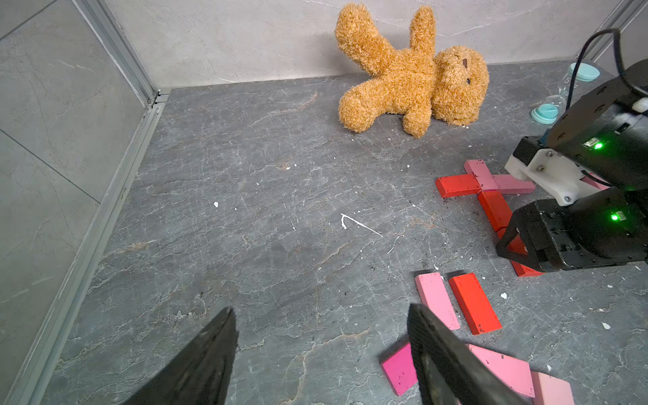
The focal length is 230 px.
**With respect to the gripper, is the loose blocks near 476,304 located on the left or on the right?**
Right.

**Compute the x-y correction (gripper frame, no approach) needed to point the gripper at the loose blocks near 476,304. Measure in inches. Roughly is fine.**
7 inches to the right, then 6 inches down.

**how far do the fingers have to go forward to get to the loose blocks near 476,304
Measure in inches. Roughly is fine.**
5 inches.

